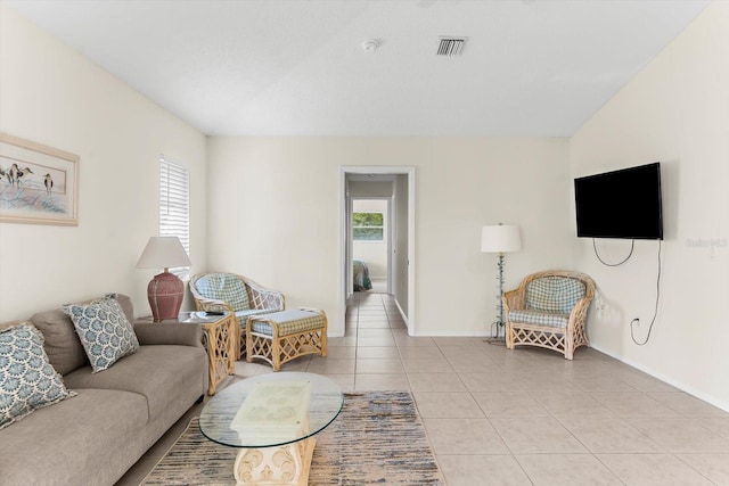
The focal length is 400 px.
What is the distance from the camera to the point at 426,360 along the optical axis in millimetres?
4152

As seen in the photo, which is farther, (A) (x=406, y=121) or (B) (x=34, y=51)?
(A) (x=406, y=121)

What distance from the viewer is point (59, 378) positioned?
6.68 ft

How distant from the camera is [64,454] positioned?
5.16ft

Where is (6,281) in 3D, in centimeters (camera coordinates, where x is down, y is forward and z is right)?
(22, 228, -206)

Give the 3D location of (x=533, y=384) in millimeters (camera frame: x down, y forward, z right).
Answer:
(1240, 3482, 1485)

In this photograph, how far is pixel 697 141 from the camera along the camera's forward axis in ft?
10.6

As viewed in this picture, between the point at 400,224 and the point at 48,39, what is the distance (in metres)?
5.19

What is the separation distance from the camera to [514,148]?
16.8 ft

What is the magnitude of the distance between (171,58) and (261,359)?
2.92 metres

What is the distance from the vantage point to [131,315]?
2.99 meters

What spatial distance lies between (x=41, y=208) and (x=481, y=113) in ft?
13.6

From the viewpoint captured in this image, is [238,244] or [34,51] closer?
[34,51]

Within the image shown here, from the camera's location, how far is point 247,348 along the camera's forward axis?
4062 mm

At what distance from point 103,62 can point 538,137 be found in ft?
15.4

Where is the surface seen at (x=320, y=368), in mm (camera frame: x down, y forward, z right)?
(1238, 3920, -433)

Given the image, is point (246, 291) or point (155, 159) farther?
point (246, 291)

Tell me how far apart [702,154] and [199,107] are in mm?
4582

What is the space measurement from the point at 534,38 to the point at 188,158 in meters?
3.71

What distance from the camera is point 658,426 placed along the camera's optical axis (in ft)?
8.87

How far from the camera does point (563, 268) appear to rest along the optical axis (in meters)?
5.06

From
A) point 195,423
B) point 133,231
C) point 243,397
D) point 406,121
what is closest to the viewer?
point 243,397

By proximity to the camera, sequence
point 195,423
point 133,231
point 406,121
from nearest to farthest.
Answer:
point 195,423
point 133,231
point 406,121
